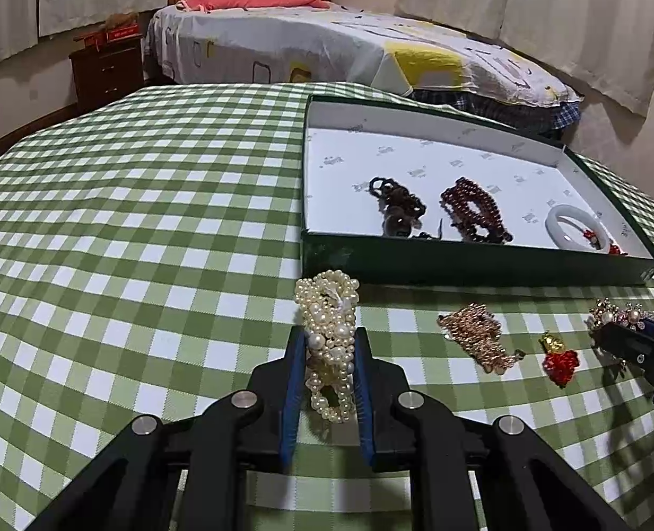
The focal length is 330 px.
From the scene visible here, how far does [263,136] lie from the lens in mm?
292

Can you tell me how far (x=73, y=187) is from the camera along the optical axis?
0.715 feet

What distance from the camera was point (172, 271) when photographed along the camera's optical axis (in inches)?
6.69

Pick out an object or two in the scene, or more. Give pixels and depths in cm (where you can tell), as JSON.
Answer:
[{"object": "green tray", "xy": [468, 265], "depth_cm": 16.8}, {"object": "pearl bracelet", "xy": [330, 334]}]

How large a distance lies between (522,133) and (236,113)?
1.101 feet

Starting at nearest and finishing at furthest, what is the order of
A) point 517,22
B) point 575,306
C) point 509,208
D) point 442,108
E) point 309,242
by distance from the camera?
point 309,242, point 575,306, point 509,208, point 442,108, point 517,22

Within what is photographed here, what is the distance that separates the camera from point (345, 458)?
11.4cm

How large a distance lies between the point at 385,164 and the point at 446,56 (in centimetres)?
45.4

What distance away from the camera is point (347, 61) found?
1.694 ft

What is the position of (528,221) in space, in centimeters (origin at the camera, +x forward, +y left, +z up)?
(24.1, -17.3, 3.7)

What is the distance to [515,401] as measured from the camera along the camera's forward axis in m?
0.13

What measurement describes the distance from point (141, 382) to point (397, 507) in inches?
4.75

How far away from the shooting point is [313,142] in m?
0.29

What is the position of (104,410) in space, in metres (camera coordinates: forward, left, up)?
(0.110, 0.099, -0.065)

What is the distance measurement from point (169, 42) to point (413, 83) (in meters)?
1.48

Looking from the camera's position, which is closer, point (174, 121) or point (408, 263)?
point (408, 263)

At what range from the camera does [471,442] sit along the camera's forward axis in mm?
62

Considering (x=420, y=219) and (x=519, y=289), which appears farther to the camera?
(x=420, y=219)
